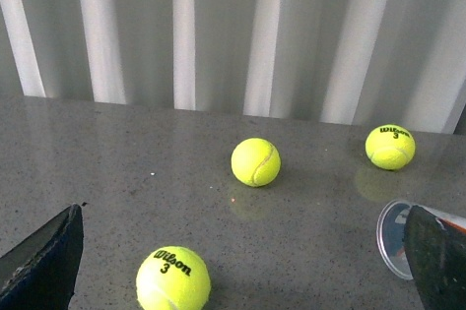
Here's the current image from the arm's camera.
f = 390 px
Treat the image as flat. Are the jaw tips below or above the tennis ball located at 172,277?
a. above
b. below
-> a
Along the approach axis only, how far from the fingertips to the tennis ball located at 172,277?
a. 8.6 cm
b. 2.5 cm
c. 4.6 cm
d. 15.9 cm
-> d
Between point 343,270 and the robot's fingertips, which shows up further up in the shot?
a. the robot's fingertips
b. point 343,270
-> a
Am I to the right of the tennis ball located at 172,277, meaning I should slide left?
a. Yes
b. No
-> a
